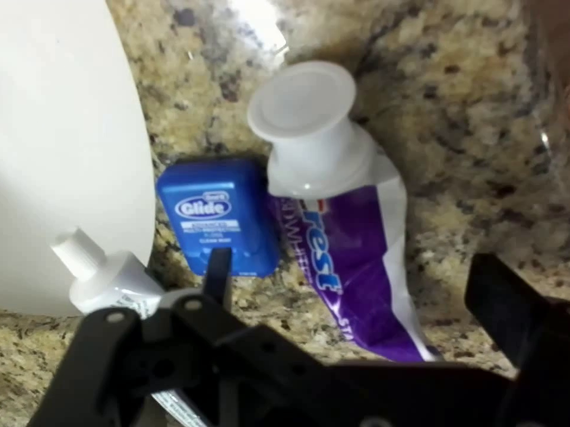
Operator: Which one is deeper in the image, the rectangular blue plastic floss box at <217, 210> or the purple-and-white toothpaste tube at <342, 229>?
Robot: The rectangular blue plastic floss box
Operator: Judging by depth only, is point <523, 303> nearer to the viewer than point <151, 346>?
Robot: No
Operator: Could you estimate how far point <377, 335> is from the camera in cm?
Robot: 16.5 centimetres
